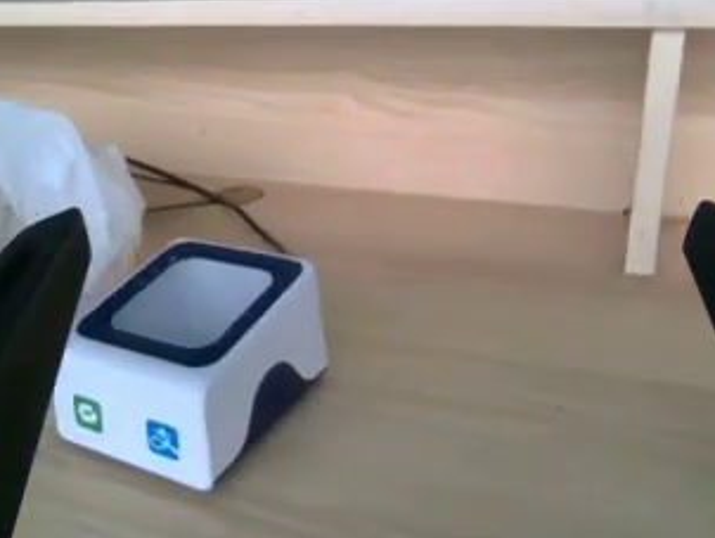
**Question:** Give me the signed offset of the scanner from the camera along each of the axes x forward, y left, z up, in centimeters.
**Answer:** (35.6, 6.9, -4.6)

